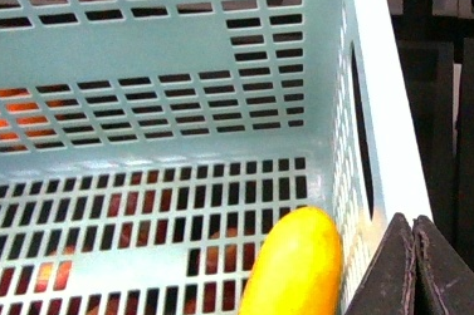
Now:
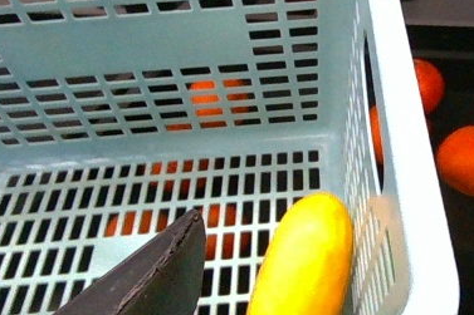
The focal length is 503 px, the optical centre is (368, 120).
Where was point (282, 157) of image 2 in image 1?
[267, 165]
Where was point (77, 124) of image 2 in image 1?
[51, 134]
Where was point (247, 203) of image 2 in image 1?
[231, 215]
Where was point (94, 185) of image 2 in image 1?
[71, 196]
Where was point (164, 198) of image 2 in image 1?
[144, 210]
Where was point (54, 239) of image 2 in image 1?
[29, 255]
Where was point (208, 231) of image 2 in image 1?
[190, 245]
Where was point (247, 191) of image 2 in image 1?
[231, 201]
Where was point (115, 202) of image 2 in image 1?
[93, 215]
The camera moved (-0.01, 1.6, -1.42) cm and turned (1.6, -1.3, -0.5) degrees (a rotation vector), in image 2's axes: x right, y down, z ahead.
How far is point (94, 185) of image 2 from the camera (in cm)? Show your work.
In image 1: (71, 196)
Lens distortion: small
With the camera's turn undone = (71, 196) rotated by (-1.6, 1.3, 0.5) degrees = (84, 207)
Shift in y = 207 - 185 = 22 px
Pixels from centre = 207 - 120 = 87 px
Depth = (focal length * move down - pixels from centre * move ahead) / shift = (503 * 1.6 - 87 * (-1.42)) / 22 = (804.8 - (-123.54)) / 22 = 928.34 / 22 = 42.2 cm
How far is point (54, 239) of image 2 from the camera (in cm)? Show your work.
In image 1: (29, 255)
Lens distortion: too large to triangulate
Depth ~ 38.7 cm
